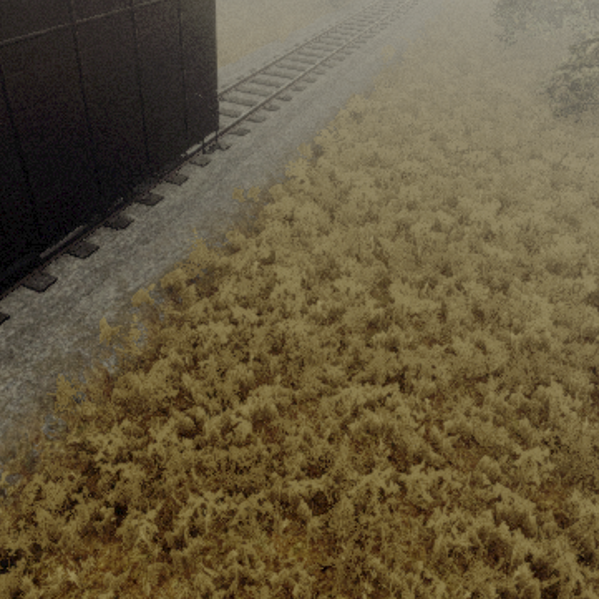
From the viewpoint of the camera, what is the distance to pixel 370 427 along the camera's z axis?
26.4ft

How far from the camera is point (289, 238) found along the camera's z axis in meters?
10.8

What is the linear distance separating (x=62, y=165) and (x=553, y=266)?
9.56m

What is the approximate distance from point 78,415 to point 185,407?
148cm

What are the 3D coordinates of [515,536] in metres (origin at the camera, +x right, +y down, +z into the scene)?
(2.55, 2.72, 6.99)

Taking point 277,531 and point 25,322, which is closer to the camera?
point 277,531

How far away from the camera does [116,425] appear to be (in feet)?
24.8

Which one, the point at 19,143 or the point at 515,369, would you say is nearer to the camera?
the point at 19,143

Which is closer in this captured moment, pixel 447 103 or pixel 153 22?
pixel 153 22

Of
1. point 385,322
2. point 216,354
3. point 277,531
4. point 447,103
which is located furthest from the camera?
point 447,103

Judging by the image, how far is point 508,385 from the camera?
872 cm

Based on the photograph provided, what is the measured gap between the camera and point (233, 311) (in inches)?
362

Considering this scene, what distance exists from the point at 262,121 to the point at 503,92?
985 centimetres

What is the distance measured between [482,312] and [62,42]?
27.6 ft

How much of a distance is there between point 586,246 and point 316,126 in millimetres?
7809

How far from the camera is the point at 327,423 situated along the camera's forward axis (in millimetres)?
8081

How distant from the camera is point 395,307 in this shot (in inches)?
384

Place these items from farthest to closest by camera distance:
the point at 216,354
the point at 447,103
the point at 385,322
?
the point at 447,103 → the point at 385,322 → the point at 216,354

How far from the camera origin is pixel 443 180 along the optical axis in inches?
513

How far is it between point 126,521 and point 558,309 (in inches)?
312

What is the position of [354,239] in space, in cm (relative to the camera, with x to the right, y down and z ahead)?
(110, -129, 1077)

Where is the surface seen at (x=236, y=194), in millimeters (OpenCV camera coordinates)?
(-1432, -2419, 11719)

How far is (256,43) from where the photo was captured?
860 inches
